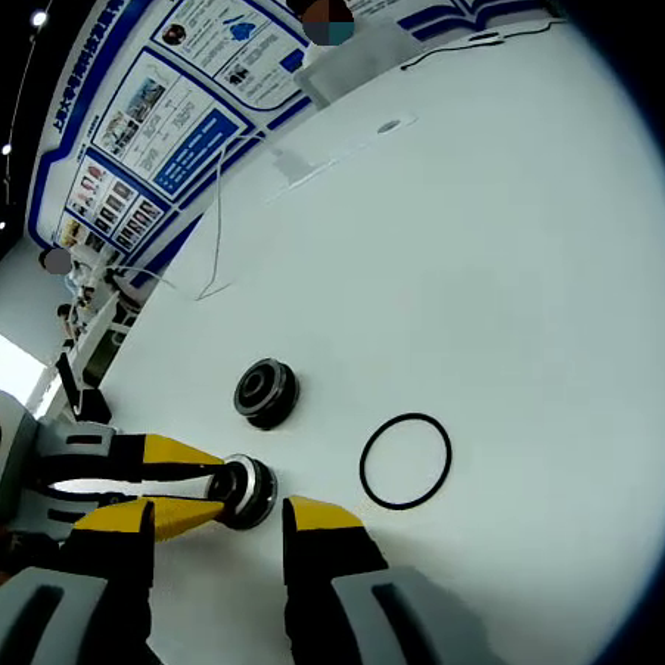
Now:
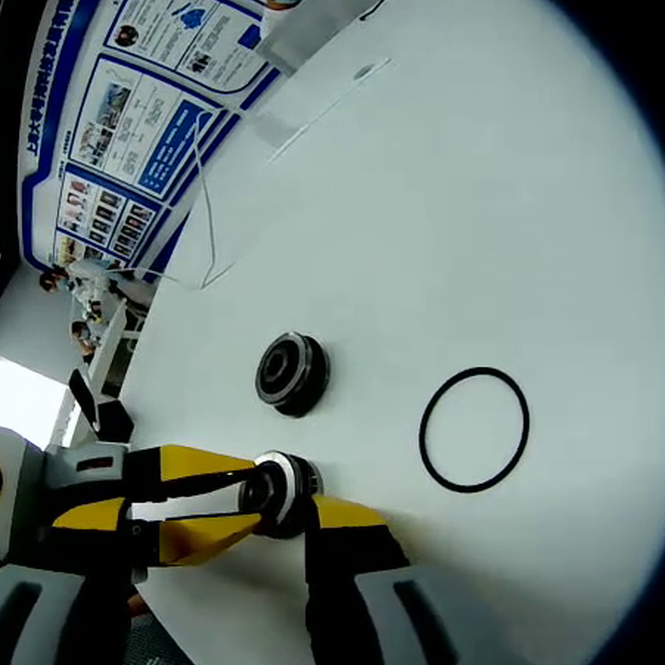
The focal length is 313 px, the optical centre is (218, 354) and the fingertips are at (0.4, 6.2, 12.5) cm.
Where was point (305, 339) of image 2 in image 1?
[282, 367]
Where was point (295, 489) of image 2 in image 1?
[254, 488]
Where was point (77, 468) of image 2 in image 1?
[67, 440]
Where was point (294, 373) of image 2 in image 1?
[267, 393]
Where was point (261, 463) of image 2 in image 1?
[229, 462]
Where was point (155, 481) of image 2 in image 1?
[137, 462]
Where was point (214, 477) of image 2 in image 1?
[188, 467]
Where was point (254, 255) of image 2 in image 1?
[252, 281]
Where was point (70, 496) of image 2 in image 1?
[57, 464]
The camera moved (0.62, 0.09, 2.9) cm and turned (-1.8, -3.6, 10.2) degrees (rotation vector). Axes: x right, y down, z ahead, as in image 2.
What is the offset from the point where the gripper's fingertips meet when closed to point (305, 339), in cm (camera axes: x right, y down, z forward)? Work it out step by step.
Same point in image 1: (282, 367)
Lens distortion: small
Corrected for the turn = (282, 367) rotated by (1.8, 3.6, -10.2) degrees = (303, 344)
Shift in y = 344 - 339 = 5 px, too small to triangulate
Depth ≈ 15.8 cm
Right of the camera = (x - centre x) × depth / focal length = (305 - 218) × 15.8 / 313 = 4.4 cm
Down from the camera = (y - centre y) × depth / focal length = (339 - 354) × 15.8 / 313 = -0.8 cm
From the fingertips = (right, down, depth) - fingertips = (4.4, -0.8, 15.8) - (0.4, 6.2, 12.5) = (4.0, -7.0, 3.3) cm
Is that point where the fingertips would close? no
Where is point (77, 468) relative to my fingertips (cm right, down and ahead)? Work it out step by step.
Same point in image 1: (67, 440)
Lens distortion: large, but it has little effect on this depth
Corrected for the turn = (67, 440) rotated by (1.8, 3.6, -10.2) degrees = (108, 450)
Shift in x = 108 - 77 = 31 px
Pixels from centre = 108 - 218 = -110 px
Depth = (focal length × move right - pixels from centre × move ahead) / shift = (313 × 0.62 - (-110) × 2.9) / 31 = (194.06 - (-319)) / 31 = 513.06 / 31 = 16.6 cm
Right of the camera ≈ -8.6 cm
Down from the camera ≈ 6.8 cm
From the fingertips = (right, down, depth) - fingertips = (-8.6, 6.8, 16.6) - (0.4, 6.2, 12.5) = (-9.0, 0.6, 4.1) cm
Is that point where the fingertips would close? no
